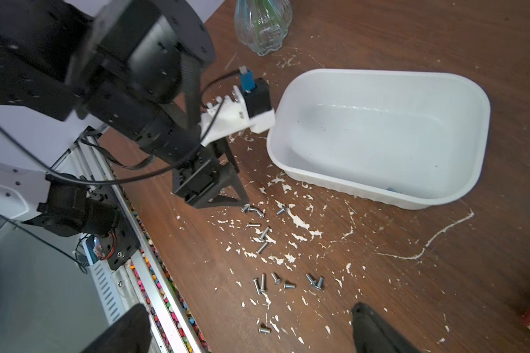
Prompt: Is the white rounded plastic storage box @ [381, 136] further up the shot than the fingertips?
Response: yes

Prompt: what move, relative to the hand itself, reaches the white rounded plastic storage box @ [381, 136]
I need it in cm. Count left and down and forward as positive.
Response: -19.9, -0.8, +27.4

